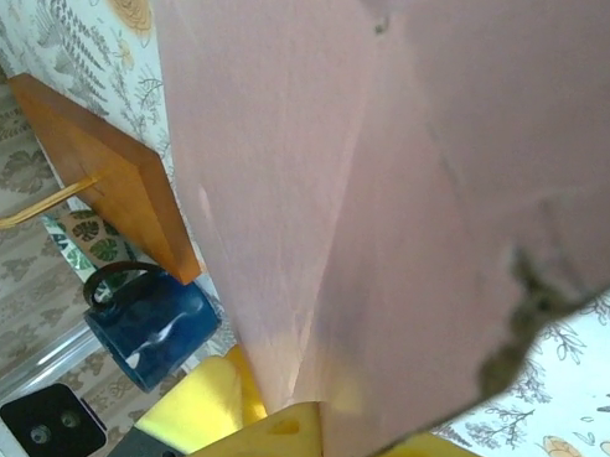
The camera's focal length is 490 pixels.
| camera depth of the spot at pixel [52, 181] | 0.63 m |
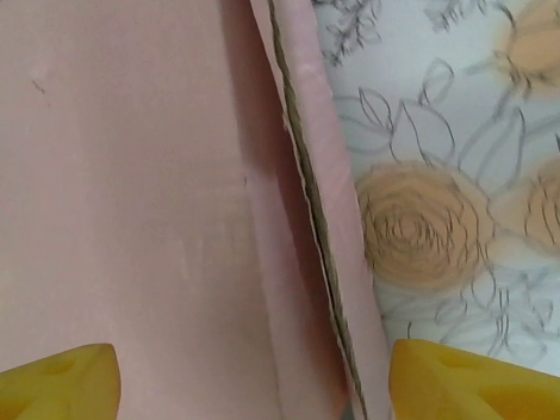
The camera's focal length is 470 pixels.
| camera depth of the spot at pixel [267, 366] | 0.10 m |
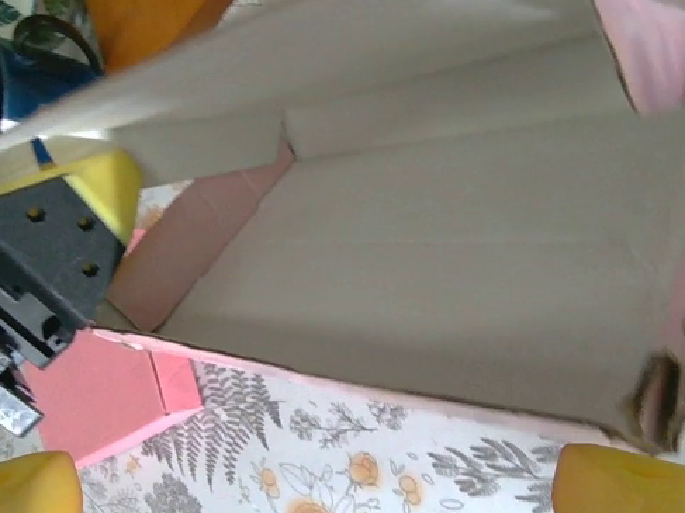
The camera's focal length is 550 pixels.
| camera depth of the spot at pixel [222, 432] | 0.35 m |
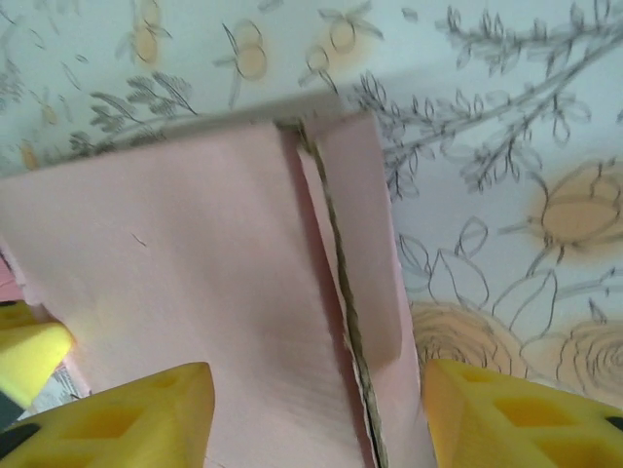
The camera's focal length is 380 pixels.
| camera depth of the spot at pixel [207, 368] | 0.09 m |
